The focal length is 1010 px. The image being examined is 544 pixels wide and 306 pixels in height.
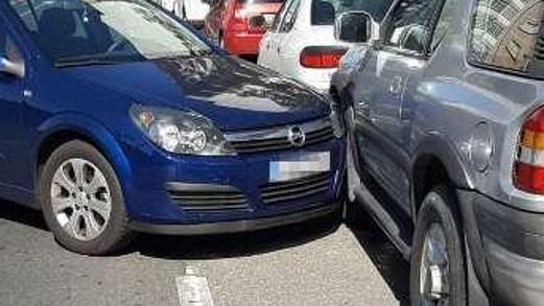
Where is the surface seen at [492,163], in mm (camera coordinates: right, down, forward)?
(764, 37, 3510)

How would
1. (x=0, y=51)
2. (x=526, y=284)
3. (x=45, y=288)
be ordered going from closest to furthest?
(x=526, y=284) < (x=45, y=288) < (x=0, y=51)

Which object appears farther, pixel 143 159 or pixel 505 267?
pixel 143 159

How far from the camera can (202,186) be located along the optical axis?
552 cm

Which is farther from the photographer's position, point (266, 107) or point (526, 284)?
point (266, 107)

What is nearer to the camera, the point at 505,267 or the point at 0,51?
the point at 505,267

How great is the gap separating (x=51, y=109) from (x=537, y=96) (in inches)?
133

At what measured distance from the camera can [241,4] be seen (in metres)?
14.9

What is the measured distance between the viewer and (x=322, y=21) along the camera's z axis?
9761 mm

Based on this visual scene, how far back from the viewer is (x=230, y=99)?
5960mm

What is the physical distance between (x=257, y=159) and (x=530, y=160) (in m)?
2.55

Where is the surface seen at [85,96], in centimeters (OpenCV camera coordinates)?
(-108, -32, 581)

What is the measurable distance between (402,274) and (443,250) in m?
1.72

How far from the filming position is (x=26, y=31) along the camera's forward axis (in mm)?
6317

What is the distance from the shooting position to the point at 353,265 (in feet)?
19.4

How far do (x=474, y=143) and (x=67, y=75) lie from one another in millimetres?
3073

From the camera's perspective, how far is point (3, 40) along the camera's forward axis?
250 inches

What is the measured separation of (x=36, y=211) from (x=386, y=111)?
295 cm

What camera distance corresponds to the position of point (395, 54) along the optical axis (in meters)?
5.36

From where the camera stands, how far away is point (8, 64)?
614cm

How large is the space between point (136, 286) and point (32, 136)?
1241 millimetres

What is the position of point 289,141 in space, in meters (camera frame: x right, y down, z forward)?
(0.10, -0.07, 5.89)

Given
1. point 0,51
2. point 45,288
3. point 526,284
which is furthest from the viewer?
point 0,51
